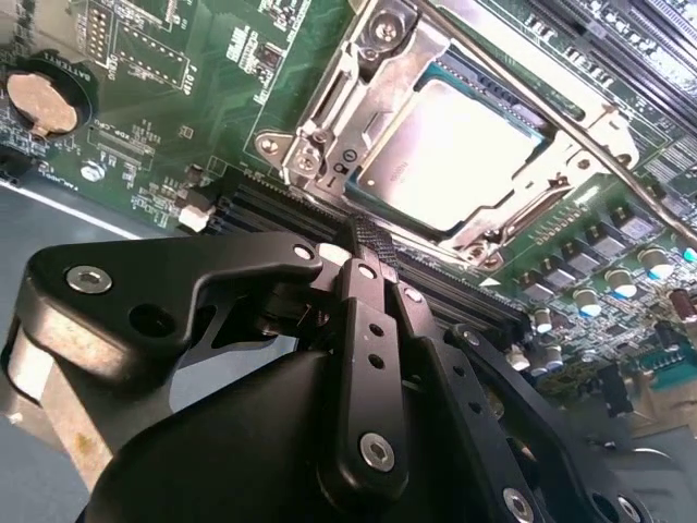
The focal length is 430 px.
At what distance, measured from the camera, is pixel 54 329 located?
64 mm

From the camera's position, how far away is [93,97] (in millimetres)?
134

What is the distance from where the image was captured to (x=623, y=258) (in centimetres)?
16.0

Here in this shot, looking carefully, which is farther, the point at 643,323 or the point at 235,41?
the point at 643,323

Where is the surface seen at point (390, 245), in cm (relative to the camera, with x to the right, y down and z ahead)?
(1.5, -0.5, 15.4)

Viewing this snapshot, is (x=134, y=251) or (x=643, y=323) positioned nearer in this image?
(x=134, y=251)

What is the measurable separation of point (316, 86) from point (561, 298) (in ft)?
0.43

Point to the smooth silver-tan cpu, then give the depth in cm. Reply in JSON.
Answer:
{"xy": [453, 151], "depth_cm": 12.6}

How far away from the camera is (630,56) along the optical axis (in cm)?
10.7

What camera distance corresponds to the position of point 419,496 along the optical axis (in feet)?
0.22

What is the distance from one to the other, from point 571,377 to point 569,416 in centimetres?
2.8

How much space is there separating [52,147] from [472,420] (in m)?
0.16

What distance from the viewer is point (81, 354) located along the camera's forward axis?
0.212ft

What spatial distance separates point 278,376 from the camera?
0.08 m

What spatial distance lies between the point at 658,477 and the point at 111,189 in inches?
9.93

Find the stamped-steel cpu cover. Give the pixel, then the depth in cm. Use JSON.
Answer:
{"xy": [327, 104], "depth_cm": 12.1}

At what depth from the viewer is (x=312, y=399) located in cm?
7.6

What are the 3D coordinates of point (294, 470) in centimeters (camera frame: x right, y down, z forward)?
(-0.8, 3.0, 6.2)

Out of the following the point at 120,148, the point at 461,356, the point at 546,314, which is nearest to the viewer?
the point at 461,356
